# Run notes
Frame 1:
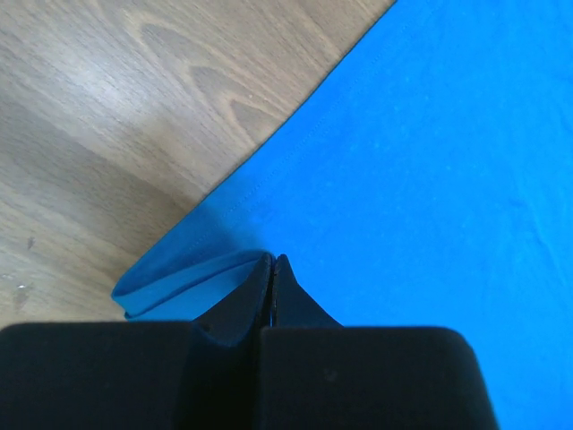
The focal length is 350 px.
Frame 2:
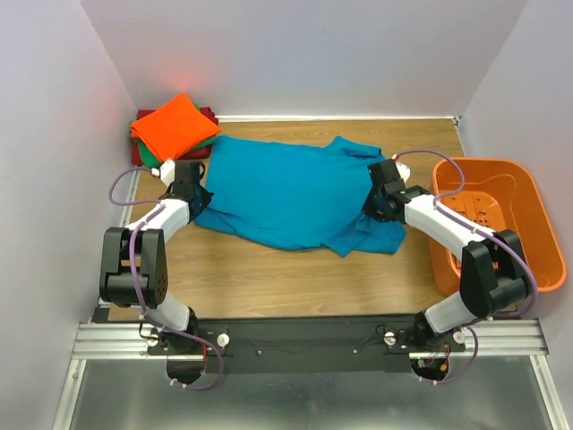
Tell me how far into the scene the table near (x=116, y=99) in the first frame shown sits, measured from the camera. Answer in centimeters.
15.5
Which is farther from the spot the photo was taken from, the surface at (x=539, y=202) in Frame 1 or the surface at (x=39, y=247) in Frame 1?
surface at (x=539, y=202) in Frame 1
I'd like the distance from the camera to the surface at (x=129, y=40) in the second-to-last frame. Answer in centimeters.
15.2
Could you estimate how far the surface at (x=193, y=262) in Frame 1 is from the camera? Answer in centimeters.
18.1
